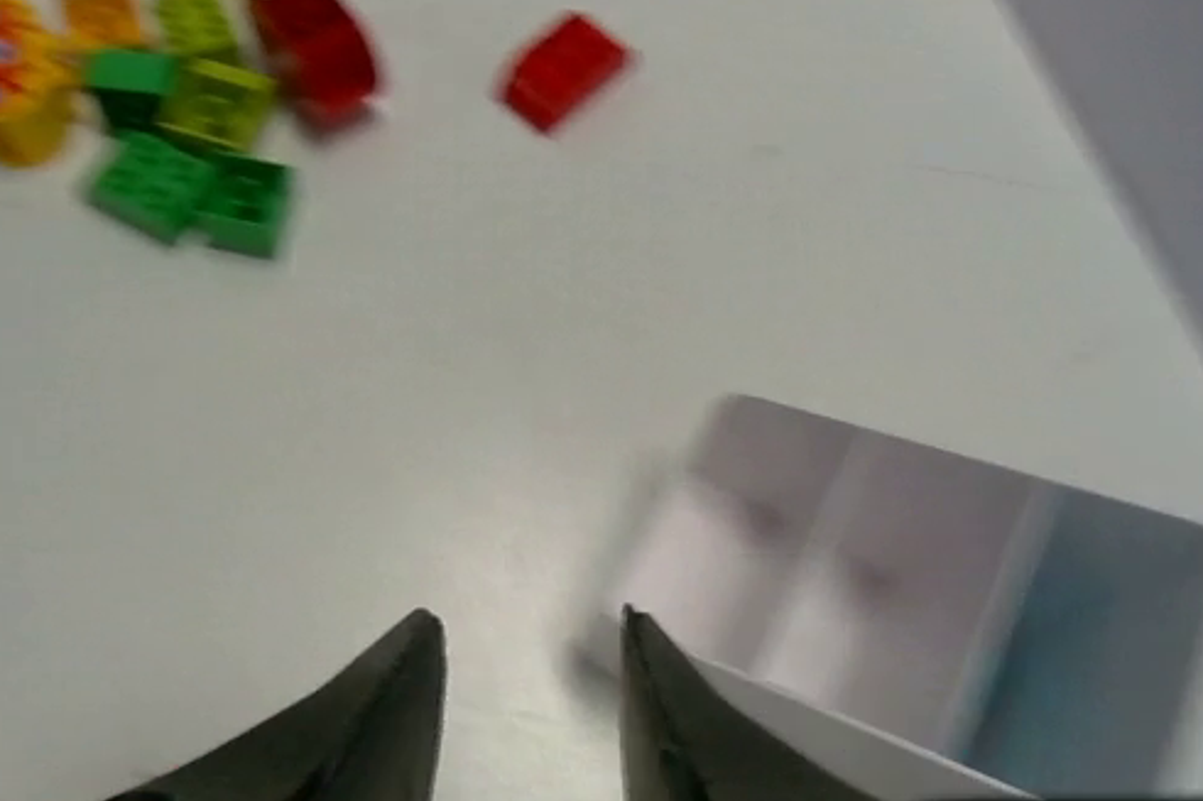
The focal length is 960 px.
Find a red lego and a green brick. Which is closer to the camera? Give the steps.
Red lego: at (574, 60), depth: about 43.0 cm
Green brick: at (155, 184), depth: about 38.1 cm
Comparison: 38.1 < 43.0
Answer: green brick
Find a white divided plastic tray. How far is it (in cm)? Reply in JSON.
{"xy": [954, 625], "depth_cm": 28.6}
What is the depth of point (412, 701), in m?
0.116
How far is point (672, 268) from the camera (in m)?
0.425
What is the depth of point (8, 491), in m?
0.356
